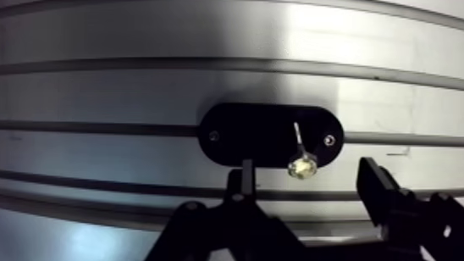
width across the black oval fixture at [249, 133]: 44 millimeters
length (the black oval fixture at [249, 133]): 105 millimeters
